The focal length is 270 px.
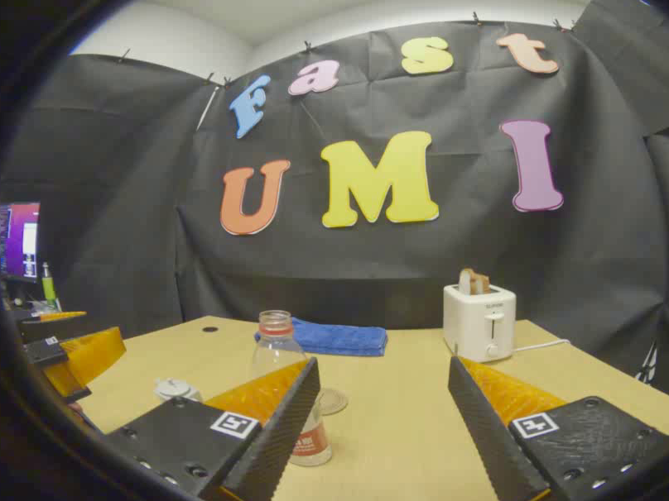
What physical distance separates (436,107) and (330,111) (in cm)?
35.8

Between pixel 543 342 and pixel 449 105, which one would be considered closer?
pixel 543 342

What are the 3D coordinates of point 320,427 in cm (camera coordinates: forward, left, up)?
(20.4, 2.2, -18.5)

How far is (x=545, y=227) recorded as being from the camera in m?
0.483

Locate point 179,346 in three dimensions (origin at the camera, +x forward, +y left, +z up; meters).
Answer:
(0.572, 0.411, -0.266)

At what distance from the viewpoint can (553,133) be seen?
46.0cm

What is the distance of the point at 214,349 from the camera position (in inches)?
22.59

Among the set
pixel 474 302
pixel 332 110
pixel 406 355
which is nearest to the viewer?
pixel 474 302

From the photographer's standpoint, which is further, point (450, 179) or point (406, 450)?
point (450, 179)

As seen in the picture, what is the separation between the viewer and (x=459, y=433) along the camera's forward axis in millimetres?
221

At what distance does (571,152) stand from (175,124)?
152.0 centimetres

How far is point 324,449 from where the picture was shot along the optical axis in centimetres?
20.0

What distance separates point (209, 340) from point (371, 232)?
21.69 inches

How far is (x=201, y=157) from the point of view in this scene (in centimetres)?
108.0

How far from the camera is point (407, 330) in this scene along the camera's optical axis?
0.670 metres

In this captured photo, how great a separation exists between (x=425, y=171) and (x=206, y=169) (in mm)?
912

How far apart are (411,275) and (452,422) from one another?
1.434 ft

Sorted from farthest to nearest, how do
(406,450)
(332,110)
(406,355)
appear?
(332,110)
(406,355)
(406,450)

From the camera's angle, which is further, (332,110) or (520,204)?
(332,110)

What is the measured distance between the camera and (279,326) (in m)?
0.203

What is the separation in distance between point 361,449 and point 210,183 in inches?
44.23

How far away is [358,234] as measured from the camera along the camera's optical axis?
2.379 feet

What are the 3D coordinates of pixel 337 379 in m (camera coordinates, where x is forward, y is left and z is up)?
(0.419, 0.003, -0.249)
